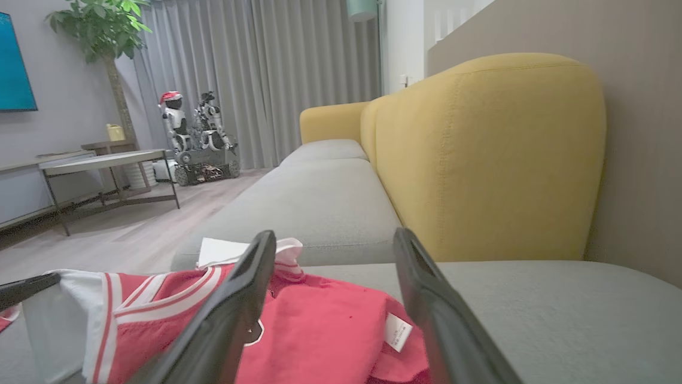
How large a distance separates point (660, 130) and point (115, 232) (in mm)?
2423

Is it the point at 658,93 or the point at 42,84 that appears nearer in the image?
the point at 658,93

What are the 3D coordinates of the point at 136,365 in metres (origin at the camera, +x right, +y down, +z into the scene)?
(-0.181, 0.154, 0.240)

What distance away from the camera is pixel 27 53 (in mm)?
2273

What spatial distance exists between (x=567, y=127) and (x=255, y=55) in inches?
145.39

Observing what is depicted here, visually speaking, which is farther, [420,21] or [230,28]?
[230,28]

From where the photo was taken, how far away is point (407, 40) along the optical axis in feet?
7.00

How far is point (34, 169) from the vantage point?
195.0 cm

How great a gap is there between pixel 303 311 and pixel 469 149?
392 mm

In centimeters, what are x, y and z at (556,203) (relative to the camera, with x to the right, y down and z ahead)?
(38.1, 2.0, 52.7)

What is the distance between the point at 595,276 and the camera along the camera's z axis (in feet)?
1.28

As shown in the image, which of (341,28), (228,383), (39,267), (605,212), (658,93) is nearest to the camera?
(228,383)

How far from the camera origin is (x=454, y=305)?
74 mm

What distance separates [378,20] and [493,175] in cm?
351.7

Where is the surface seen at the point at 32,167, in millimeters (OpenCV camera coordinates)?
(-2157, -177, 1929)

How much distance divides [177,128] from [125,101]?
0.56 m

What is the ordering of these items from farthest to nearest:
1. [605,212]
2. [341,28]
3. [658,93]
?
[341,28] > [605,212] > [658,93]

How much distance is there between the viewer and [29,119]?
2238 mm

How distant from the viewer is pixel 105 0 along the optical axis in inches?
107.46

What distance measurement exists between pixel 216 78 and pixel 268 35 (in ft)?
2.62

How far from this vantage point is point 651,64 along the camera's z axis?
453 millimetres

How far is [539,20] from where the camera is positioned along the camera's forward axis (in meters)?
0.73
